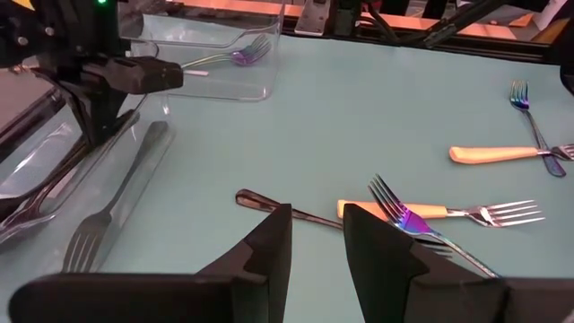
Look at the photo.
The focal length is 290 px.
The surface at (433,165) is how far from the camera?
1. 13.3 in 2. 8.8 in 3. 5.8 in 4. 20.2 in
1
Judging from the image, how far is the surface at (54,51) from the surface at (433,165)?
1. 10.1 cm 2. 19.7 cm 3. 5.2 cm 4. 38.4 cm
4
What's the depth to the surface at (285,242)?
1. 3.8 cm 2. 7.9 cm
2
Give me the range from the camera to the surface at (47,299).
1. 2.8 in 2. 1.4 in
2
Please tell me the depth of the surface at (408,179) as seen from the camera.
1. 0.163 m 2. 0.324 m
2
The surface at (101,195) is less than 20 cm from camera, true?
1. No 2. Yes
1
